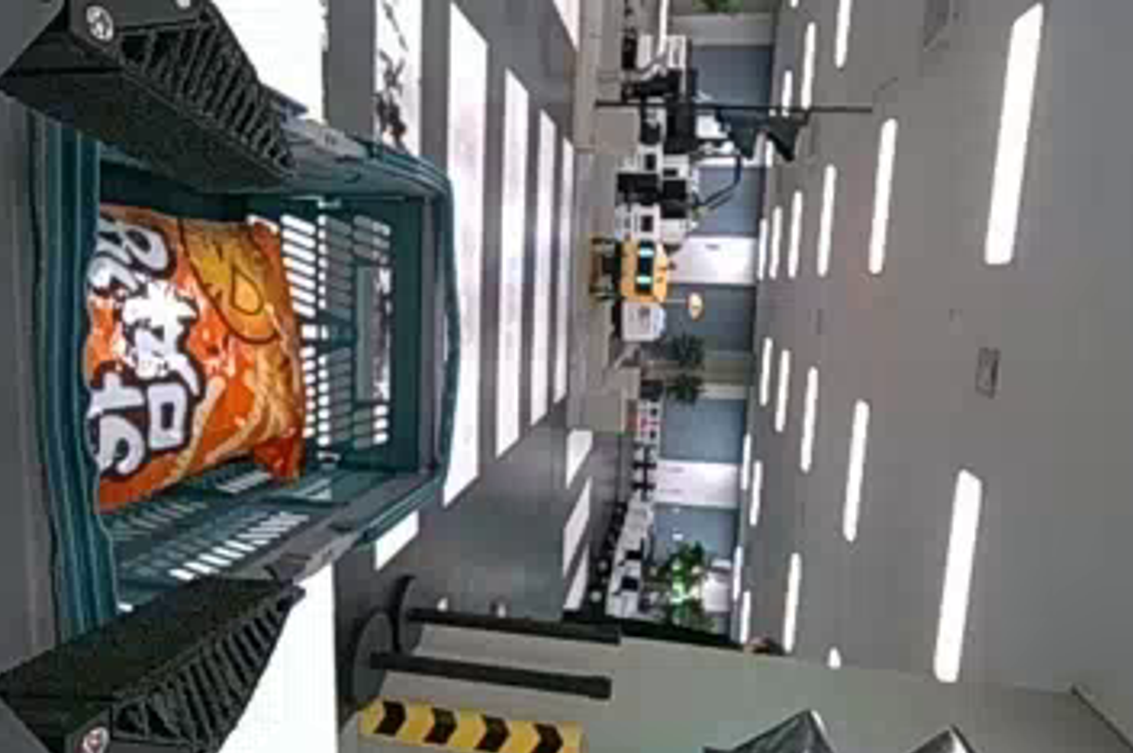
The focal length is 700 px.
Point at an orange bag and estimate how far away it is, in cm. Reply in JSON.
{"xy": [191, 345], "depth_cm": 33.6}
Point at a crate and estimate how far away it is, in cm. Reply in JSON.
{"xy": [358, 213], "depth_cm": 45.6}
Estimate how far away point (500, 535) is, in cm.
443.6
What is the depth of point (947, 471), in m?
4.18
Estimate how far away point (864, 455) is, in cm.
598.8
